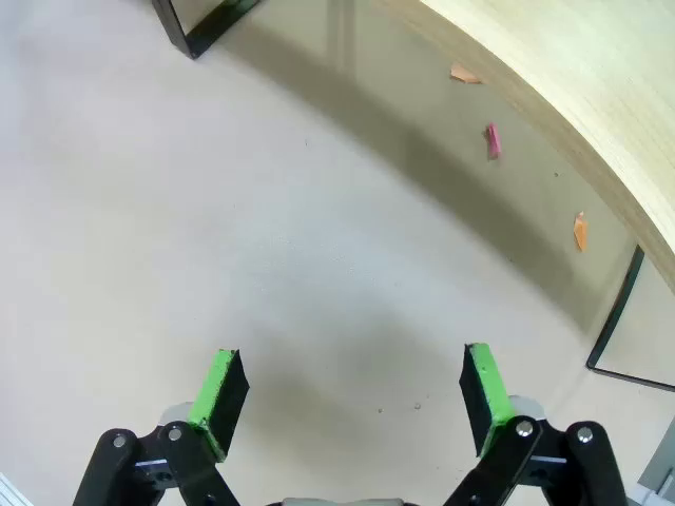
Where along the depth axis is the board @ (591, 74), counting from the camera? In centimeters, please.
about 9.4 centimetres
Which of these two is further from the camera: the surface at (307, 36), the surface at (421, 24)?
the surface at (307, 36)
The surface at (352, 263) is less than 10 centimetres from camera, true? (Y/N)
N
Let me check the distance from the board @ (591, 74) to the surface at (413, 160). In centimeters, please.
about 15.8 centimetres
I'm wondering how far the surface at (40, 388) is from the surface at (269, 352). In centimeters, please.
about 18.9 centimetres
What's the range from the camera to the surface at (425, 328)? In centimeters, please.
about 24.3 centimetres
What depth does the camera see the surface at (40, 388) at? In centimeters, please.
about 21.5 centimetres
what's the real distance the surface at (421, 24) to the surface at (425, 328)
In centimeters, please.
about 18.7 centimetres
